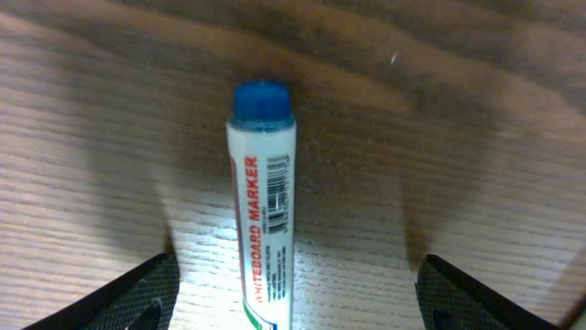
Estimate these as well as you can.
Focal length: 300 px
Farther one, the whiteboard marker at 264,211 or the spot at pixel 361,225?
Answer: spot at pixel 361,225
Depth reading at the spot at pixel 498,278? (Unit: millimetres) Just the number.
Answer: 104
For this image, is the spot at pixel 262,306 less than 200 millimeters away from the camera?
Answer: yes
